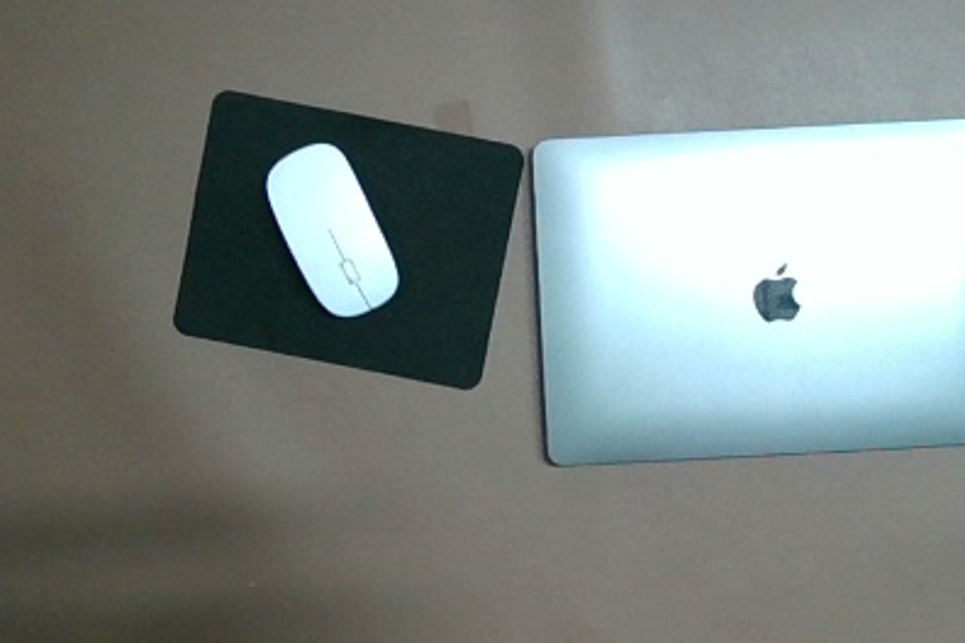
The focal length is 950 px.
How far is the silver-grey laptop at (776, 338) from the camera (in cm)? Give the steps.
Real size ≈ 20.9 cm
Edge pixels: (766, 129), (782, 452)
Apparent size = √((782 - 766)² + (452 - 129)²) = 323 px
Distance = focal length × real size / apparent size = 950 × 20.9 / 323 = 61.5 cm
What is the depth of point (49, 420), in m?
0.630
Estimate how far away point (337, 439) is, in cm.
62.8
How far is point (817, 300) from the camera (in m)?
0.610
